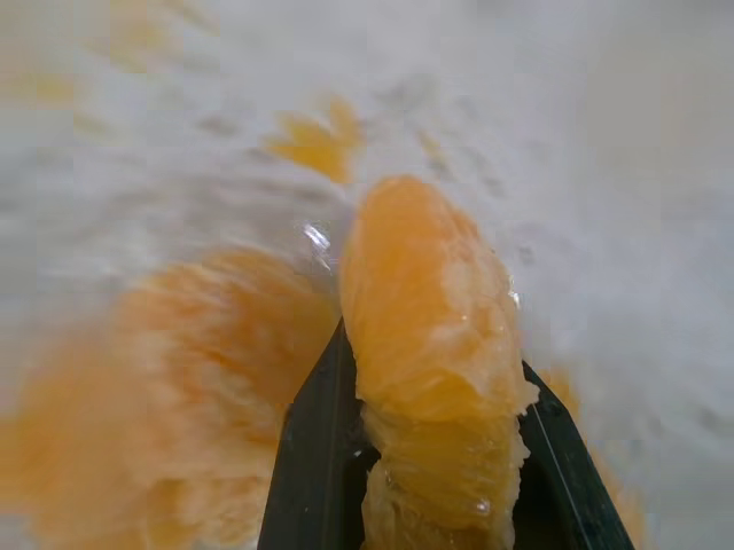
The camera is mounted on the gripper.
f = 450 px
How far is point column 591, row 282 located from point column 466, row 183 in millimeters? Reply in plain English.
In the real scene, point column 591, row 282 and point column 466, row 183 are separated by 43 millimetres, point to point.
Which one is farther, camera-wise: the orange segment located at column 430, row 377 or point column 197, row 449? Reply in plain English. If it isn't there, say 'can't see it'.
For the orange segment located at column 430, row 377 versus point column 197, row 449, the deeper object is point column 197, row 449.
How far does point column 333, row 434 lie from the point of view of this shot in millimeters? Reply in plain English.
The distance between the lens and point column 333, row 434 is 60 millimetres.
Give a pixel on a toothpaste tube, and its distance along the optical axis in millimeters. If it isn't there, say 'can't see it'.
can't see it
